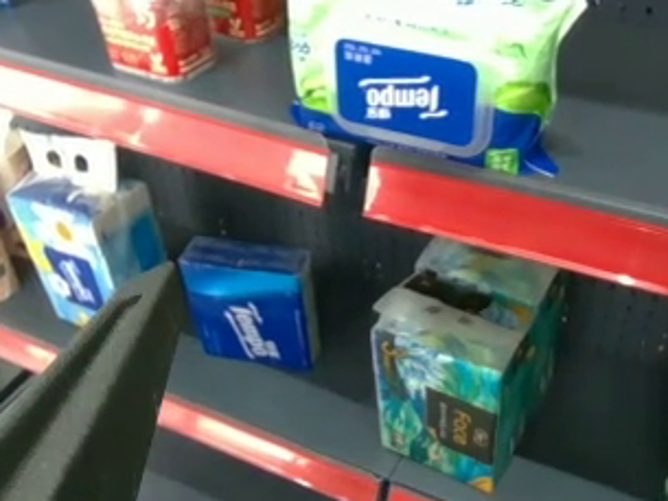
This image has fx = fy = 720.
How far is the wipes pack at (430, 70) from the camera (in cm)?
46.6
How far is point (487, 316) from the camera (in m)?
0.670
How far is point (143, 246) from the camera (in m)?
0.879
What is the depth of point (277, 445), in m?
0.831
